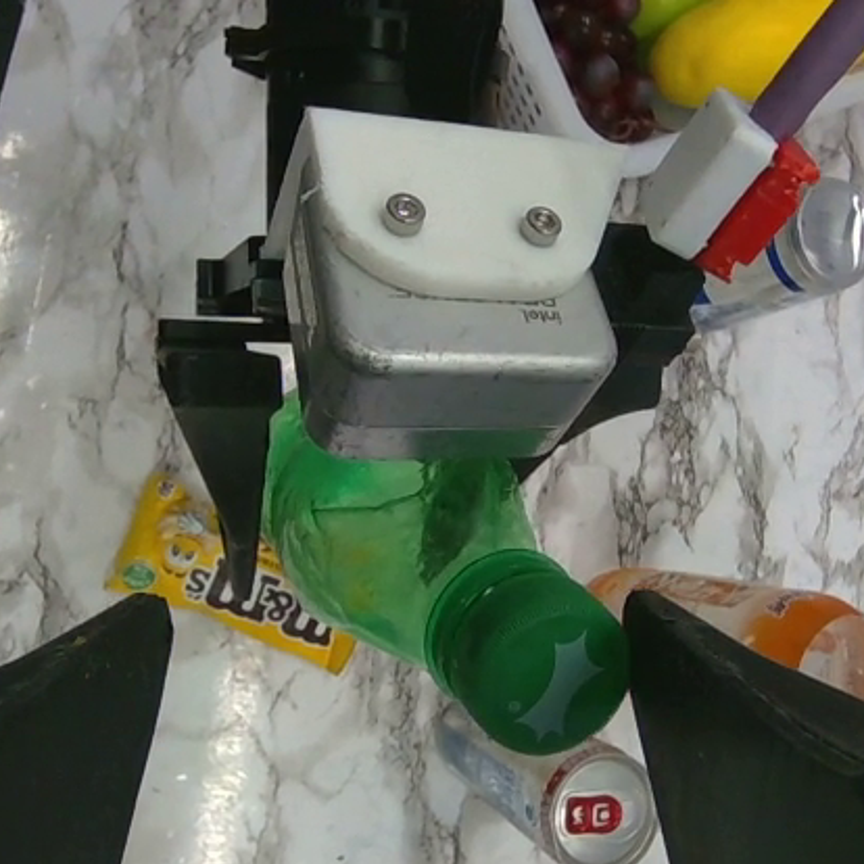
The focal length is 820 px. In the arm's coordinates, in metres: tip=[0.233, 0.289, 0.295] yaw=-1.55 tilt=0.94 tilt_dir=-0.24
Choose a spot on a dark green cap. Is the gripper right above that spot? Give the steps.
Dark green cap: pixel (539, 668)
Where the gripper would land: (361, 603)
Offset right in the image ≈ 0.019 m
Offset up in the image ≈ -0.007 m
Image right, in the arm's axes = (cos(yaw), sin(yaw)) = (cos(-1.55), sin(-1.55)) = (0.021, -1.000)
Image up, in the arm's axes = (-sin(yaw), cos(yaw)) = (1.000, 0.021)
Move = offset right × image right + offset up × image up = 0.019 × (0.021, -1.000) + (-0.007) × (1.000, 0.021) = (-0.007, -0.019) m
Goal = tip + move = (0.233, 0.289) + (-0.007, -0.019) = (0.226, 0.270) m
Length of the move = √((-0.007)² + (-0.019)²) = 0.02025 m
Lined up (within 0.02 m)? 0.02025 ≥ 0.02, so no
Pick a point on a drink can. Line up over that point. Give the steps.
Drink can: pixel (597, 810)
Where the gripper would land: (361, 603)
Offset right in the image ≈ 0.130 m
Offset up in the image ≈ -0.100 m
Image right, in the arm's axes = (cos(yaw), sin(yaw)) = (cos(-1.55), sin(-1.55)) = (0.021, -1.000)
Image up, in the arm's axes = (-sin(yaw), cos(yaw)) = (1.000, 0.021)
Move = offset right × image right + offset up × image up = 0.130 × (0.021, -1.000) + (-0.100) × (1.000, 0.021) = (-0.097, -0.132) m
Goal = tip + move = (0.233, 0.289) + (-0.097, -0.132) = (0.136, 0.157) m
Length of the move = √((-0.097)² + (-0.132)²) = 0.164 m
Lined up already (within 0.02 m)? 0.164 ≥ 0.02, so no
